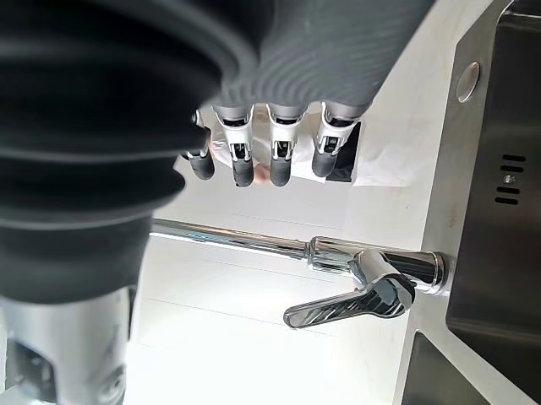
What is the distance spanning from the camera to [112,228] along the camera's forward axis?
0.061 metres

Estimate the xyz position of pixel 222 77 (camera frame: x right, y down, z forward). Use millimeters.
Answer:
(-9, -36, 69)

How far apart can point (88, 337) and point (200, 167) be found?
18.4cm

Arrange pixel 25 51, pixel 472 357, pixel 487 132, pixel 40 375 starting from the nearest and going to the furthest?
pixel 25 51 < pixel 40 375 < pixel 472 357 < pixel 487 132

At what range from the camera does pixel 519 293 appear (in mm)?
280

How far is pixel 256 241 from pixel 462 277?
0.239 m

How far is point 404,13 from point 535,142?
1.120 ft

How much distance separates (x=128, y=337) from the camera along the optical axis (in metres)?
0.082

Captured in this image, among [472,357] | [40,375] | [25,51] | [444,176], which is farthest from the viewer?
[444,176]

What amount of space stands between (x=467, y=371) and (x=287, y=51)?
0.317 m

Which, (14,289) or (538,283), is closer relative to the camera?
(14,289)

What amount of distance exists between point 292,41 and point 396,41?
0.087 ft

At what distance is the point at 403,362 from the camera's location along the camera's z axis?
0.367 metres

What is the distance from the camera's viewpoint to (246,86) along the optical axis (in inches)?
3.13

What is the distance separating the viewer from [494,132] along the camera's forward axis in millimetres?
289

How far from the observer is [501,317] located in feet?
0.925

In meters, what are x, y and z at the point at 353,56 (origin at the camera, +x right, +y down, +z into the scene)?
(0.025, -0.042, 0.070)

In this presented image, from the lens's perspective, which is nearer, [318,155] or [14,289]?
[14,289]

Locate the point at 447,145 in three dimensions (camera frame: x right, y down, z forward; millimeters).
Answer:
(246, -91, 347)

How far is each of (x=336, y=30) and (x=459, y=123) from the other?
0.360 m

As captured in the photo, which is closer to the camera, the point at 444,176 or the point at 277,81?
the point at 277,81

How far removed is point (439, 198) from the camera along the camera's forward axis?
34.4cm

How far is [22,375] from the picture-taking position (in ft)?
0.217
